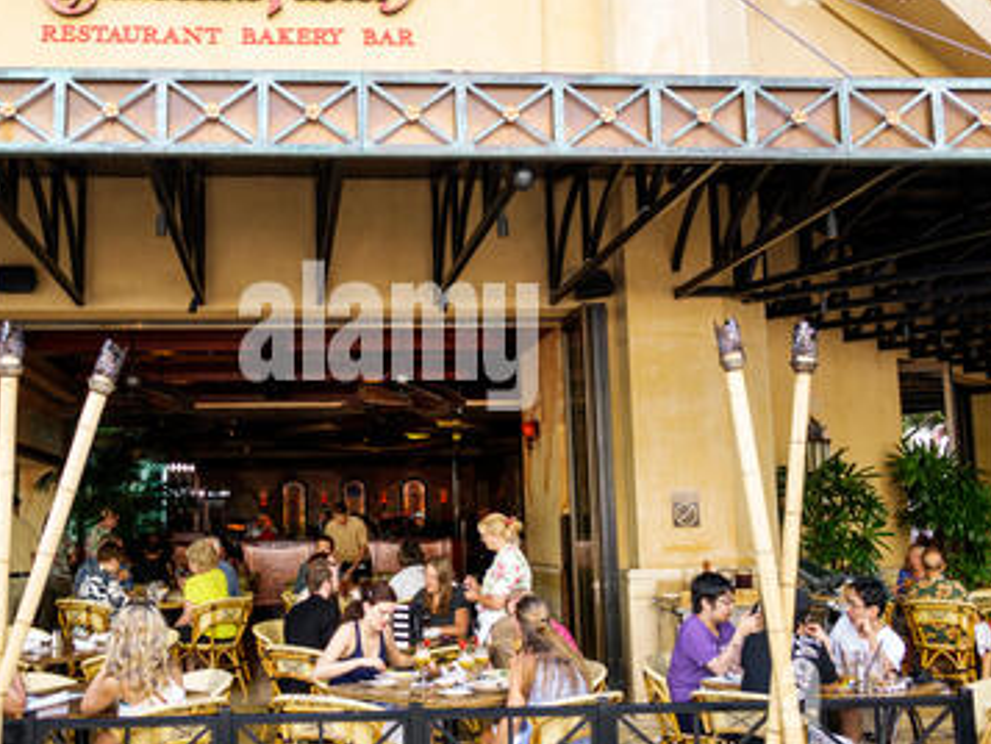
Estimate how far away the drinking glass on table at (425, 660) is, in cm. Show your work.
Edge pixels: (419, 644), (428, 681)
Real span ≈ 22.1 cm
Apparent span = √((428 - 419)² + (681 - 644)²) = 38 px
Focal length ≈ 1050 px
Distance = focal length × real span / apparent span = 1050 × 22.1 / 38 = 610.7 cm
